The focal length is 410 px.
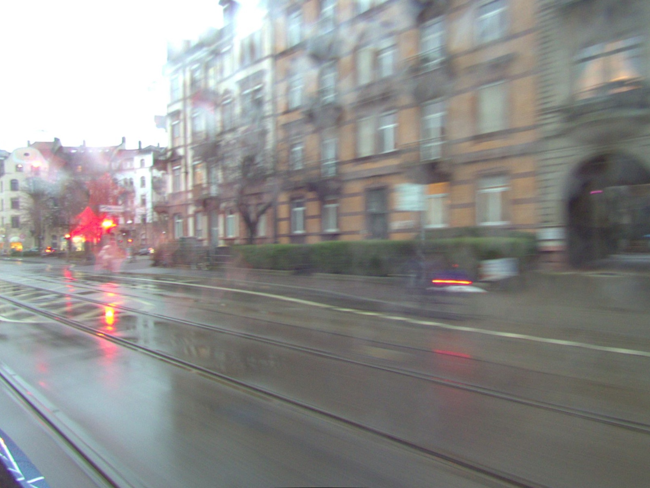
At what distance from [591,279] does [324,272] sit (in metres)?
8.47

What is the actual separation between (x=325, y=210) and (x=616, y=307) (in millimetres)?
16268

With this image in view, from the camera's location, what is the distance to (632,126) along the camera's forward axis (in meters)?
13.1

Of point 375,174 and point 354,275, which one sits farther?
point 375,174

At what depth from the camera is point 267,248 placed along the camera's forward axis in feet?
58.5

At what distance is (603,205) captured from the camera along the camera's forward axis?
79.3 ft

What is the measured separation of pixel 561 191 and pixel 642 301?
293 inches

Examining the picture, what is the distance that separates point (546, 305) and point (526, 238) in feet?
19.7

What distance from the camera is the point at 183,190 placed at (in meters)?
32.3

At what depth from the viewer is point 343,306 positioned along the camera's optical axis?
47.3ft

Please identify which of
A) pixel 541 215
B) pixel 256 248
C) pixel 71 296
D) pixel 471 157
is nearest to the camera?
pixel 71 296

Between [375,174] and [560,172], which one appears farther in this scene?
[375,174]

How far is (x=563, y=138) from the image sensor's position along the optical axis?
1448cm

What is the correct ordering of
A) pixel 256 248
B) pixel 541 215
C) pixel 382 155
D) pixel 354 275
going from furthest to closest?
pixel 382 155 → pixel 256 248 → pixel 541 215 → pixel 354 275

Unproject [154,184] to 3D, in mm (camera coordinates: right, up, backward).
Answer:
(-30877, 10492, -73386)

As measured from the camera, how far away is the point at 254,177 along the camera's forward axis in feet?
58.8

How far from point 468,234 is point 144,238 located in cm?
7450

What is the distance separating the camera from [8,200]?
7638 cm

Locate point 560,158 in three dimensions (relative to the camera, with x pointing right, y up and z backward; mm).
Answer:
(8457, 2964, -14546)

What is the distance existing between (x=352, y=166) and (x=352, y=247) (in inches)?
316

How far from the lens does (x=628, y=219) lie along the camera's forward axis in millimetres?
33893

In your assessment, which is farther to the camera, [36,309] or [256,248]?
[256,248]

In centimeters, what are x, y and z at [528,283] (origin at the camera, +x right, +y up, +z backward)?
(559, -106, -1114)
